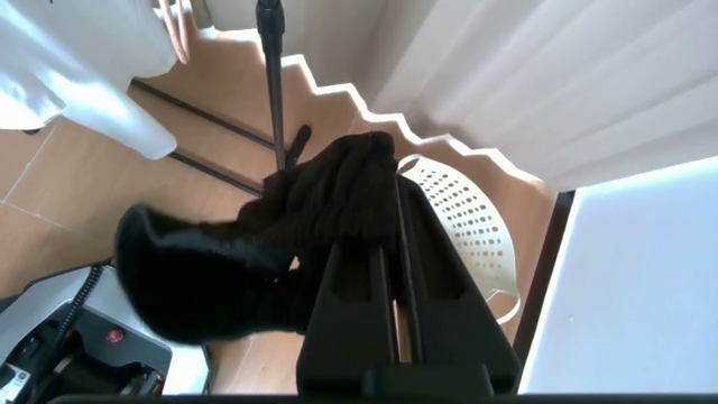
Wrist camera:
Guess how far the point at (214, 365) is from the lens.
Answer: 107.3 centimeters
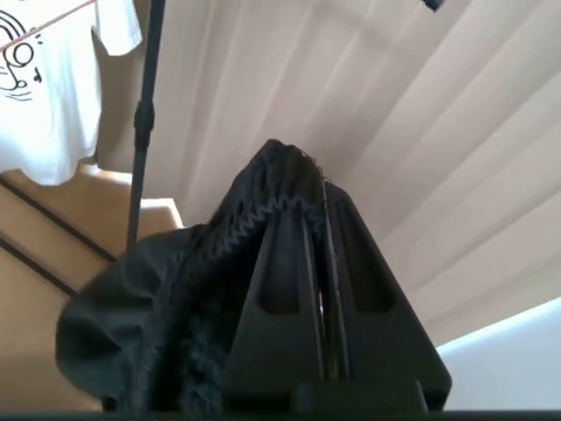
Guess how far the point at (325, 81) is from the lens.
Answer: 85.8 centimeters
